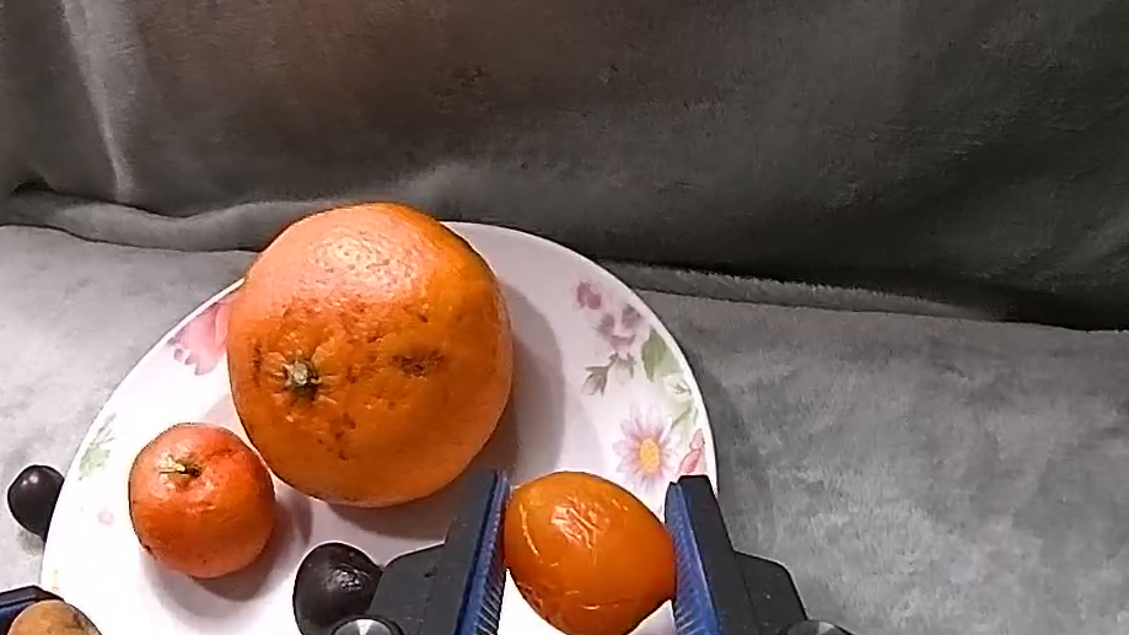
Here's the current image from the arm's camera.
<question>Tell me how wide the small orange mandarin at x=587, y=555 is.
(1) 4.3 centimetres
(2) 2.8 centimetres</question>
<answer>(2) 2.8 centimetres</answer>
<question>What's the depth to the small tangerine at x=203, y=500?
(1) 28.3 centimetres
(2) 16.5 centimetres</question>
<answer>(2) 16.5 centimetres</answer>
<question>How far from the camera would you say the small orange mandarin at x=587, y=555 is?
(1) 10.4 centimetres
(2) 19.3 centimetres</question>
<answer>(1) 10.4 centimetres</answer>
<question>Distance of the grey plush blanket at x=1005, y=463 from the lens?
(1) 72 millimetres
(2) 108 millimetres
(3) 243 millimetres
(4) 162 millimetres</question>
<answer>(4) 162 millimetres</answer>
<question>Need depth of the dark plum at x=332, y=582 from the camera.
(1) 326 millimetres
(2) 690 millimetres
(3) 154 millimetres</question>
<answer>(3) 154 millimetres</answer>
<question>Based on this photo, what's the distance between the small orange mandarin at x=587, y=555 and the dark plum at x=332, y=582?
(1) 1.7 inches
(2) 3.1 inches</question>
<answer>(2) 3.1 inches</answer>
